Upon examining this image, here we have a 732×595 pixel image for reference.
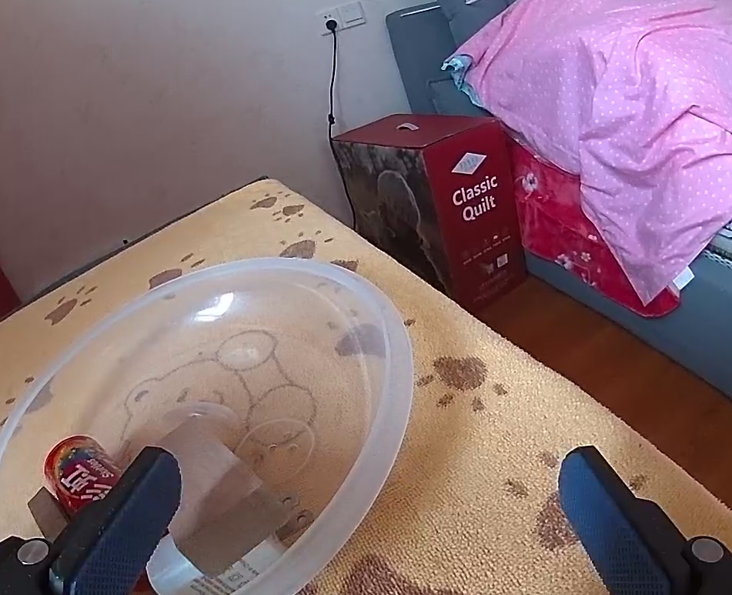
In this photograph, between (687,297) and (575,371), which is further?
(575,371)

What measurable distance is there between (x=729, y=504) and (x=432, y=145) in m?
1.061

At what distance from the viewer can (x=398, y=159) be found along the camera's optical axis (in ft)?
4.010

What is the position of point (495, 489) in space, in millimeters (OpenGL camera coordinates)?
(46, -68, -154)

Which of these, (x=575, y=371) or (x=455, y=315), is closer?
(x=455, y=315)

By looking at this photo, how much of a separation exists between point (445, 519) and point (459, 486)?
14mm

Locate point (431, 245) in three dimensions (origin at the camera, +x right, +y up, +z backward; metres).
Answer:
(0.179, 0.144, -1.291)

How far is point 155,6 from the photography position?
120.5cm

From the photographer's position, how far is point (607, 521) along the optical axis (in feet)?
0.262

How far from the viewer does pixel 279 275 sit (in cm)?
26.6

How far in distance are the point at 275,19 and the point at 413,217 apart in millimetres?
831

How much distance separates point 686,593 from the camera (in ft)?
0.173

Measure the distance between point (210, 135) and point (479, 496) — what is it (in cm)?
152.5

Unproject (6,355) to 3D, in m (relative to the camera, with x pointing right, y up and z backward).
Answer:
(-0.348, -0.052, -0.361)

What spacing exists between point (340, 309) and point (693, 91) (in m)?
0.875

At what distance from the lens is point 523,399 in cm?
18.4

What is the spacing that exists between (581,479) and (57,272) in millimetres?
1718

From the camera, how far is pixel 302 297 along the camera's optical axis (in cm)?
27.4

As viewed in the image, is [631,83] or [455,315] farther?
[631,83]

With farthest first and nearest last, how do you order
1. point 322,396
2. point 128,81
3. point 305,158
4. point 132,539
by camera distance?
point 305,158, point 128,81, point 322,396, point 132,539

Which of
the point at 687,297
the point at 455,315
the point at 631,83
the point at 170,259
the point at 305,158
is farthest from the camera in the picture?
the point at 305,158

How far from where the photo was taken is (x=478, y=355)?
0.212m

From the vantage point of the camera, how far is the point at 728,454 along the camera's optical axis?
73.9 centimetres
